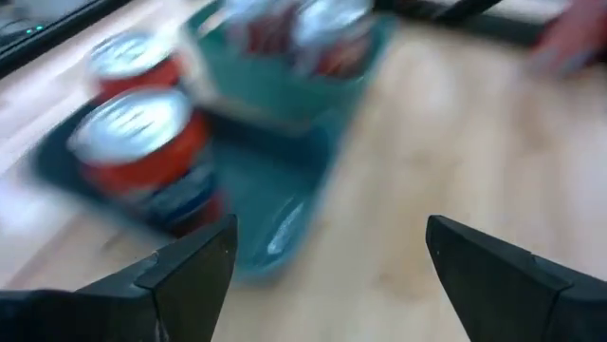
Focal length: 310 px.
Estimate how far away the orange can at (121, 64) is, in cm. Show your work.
True size ≈ 5.3 cm
Endpoints: (90, 71), (175, 53)
Apparent size = √((175 - 90)² + (71 - 53)²) = 87 px
Depth = focal length × true size / apparent size = 310 × 5.3 / 87 = 18.9 cm
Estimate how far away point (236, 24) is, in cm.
28.4
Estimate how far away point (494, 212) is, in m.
0.279
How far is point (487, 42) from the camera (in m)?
0.437
